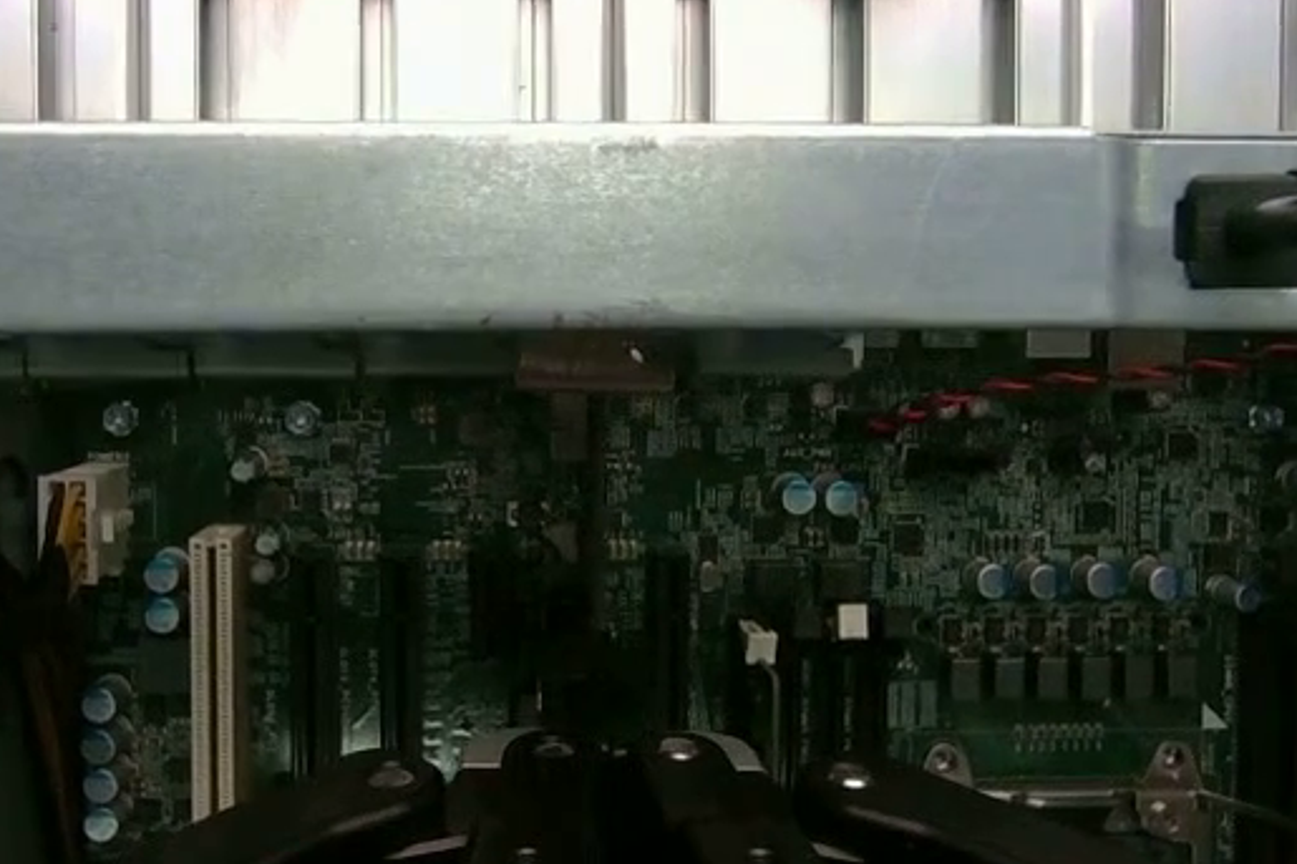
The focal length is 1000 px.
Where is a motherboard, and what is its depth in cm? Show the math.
Pixel: (970, 555)
Opposite edges: (85, 600), (1266, 579)
Apparent span = √((1266 - 85)² + (600 - 579)²) = 1181 px
Physical span ≈ 28.0 cm
Depth = focal length × physical span / apparent span = 1000 × 28.0 / 1181 = 23.7 cm
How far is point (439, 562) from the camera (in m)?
0.230
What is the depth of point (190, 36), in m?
0.245
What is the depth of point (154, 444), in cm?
22.8
